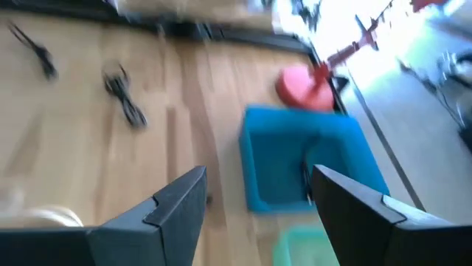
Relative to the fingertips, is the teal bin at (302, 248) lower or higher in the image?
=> The teal bin at (302, 248) is lower in the image.
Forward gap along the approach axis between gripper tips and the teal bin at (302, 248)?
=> Something like 20.4 cm.
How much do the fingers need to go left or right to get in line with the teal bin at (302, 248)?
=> I'd say 9.0 cm to the right.
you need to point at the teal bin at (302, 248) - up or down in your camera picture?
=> That's a move down.
